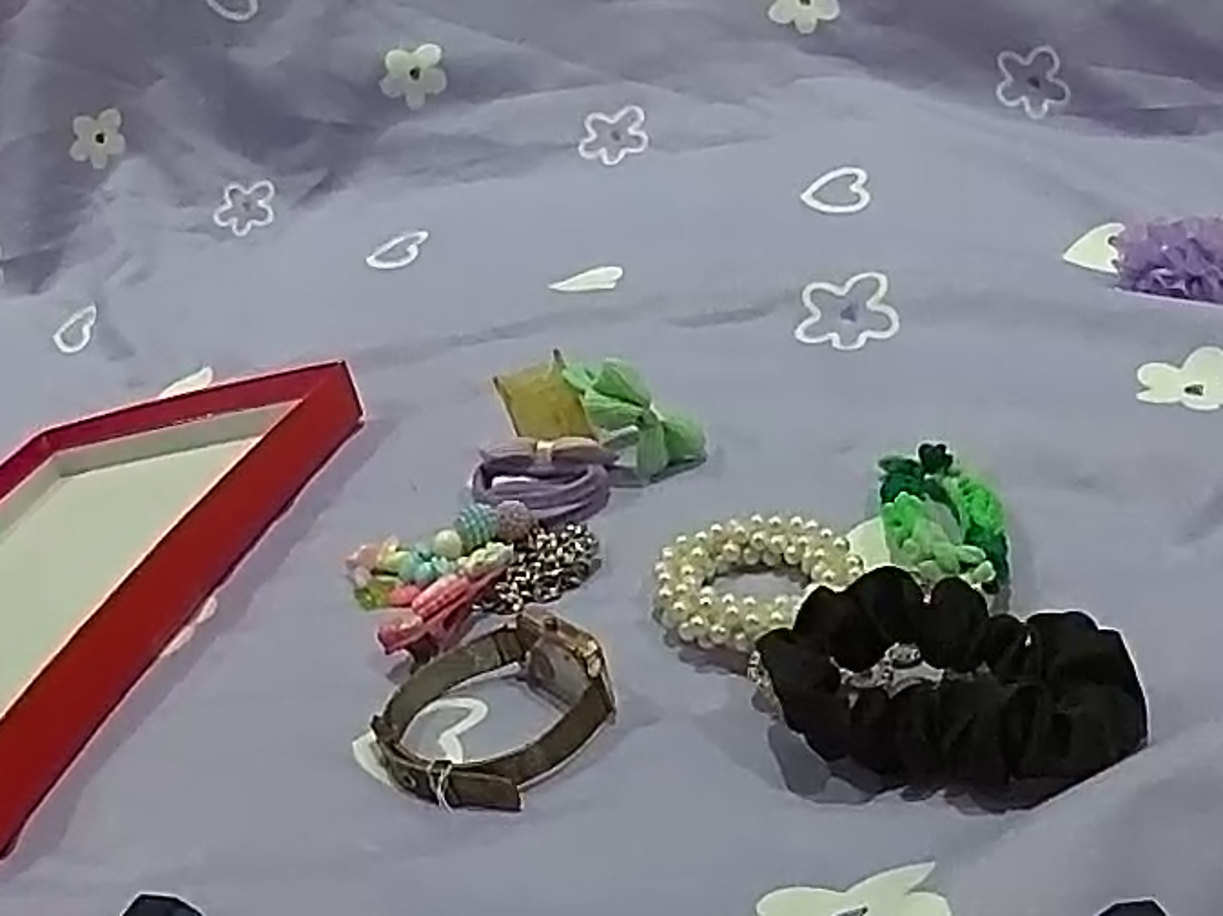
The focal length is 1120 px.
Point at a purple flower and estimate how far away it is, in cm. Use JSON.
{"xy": [1213, 262], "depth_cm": 38.5}
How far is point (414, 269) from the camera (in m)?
0.583
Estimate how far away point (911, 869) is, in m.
0.208
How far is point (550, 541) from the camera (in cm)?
36.4
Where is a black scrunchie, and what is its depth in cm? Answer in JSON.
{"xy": [1031, 704], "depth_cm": 22.6}
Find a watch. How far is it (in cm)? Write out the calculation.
Pixel: (547, 646)
Opposite edges: (413, 793), (578, 627)
Apparent size = √((578 − 413)² + (793 − 627)²) = 234 px
Physical size ≈ 6.2 cm
Depth = focal length × physical size ÷ apparent size = 1120 × 6.2 ÷ 234 = 29.7 cm
